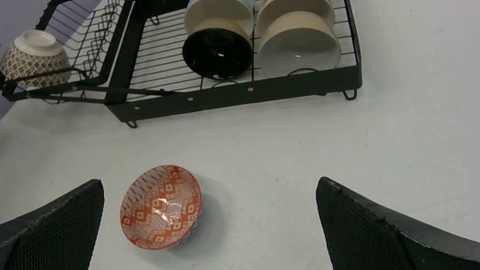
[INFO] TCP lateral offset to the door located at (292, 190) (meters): Not in frame.
